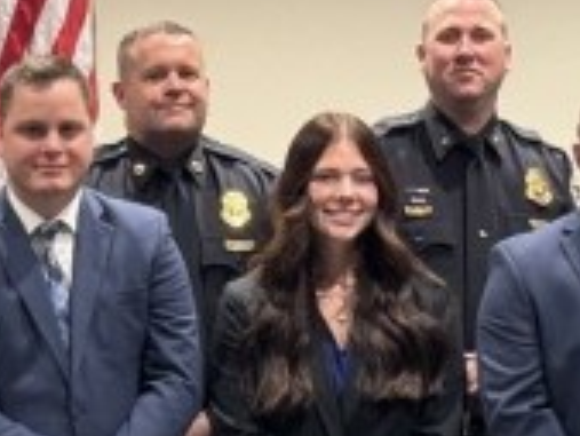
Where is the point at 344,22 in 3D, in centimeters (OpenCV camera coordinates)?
(17, -60, 588)

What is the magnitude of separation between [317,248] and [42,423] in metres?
0.59

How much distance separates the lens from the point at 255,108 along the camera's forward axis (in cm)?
590

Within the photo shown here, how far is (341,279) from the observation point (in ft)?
11.4

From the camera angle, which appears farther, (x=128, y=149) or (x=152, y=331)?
(x=128, y=149)

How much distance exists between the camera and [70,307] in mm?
3308

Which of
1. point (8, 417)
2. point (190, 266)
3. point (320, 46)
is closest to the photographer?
point (8, 417)

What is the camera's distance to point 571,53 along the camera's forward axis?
6010 millimetres

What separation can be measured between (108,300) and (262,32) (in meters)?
2.66

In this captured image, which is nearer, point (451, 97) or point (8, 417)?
point (8, 417)

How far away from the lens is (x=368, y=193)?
3.42 meters

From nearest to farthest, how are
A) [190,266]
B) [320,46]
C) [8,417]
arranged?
1. [8,417]
2. [190,266]
3. [320,46]

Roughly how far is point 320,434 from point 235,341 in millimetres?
221

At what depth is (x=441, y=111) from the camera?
155 inches

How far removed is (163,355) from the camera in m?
3.35

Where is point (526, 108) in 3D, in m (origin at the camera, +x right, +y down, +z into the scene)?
(0.74, -0.34, 6.03)

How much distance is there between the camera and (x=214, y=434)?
3454 millimetres

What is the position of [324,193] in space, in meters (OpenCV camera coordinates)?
(0.06, -0.04, 3.41)

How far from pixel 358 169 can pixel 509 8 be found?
2.67 m

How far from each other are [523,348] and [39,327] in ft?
2.73

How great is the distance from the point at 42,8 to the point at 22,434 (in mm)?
2549

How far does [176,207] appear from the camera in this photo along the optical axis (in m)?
3.91

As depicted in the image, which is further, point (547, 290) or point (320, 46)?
point (320, 46)
